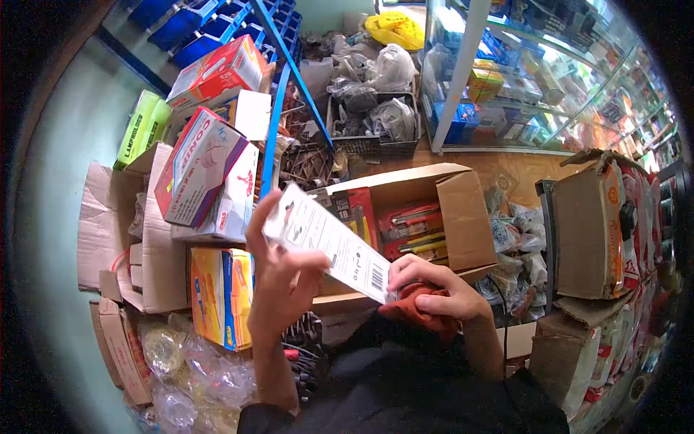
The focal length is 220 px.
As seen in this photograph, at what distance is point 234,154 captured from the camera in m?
0.294

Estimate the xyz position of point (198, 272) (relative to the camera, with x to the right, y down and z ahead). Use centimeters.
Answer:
(-29.4, 9.9, 34.4)

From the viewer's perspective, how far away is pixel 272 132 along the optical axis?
42.9 cm

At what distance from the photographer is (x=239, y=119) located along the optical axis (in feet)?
1.280

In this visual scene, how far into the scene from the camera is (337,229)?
0.245 meters

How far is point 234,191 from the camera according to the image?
336 millimetres

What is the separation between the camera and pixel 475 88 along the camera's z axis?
56.6 cm

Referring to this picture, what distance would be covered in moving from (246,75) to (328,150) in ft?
2.022

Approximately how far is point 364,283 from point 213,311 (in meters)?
0.293

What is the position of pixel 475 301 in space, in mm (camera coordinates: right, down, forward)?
(162, 104, 243)

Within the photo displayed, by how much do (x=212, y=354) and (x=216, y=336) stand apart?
0.176ft

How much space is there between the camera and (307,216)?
218mm

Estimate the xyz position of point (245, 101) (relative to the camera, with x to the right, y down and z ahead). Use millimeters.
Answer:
(-235, -266, 399)

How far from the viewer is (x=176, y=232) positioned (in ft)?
1.044

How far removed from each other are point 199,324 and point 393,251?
0.437 metres

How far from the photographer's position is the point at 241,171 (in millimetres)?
356

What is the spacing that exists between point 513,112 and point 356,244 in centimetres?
105.9
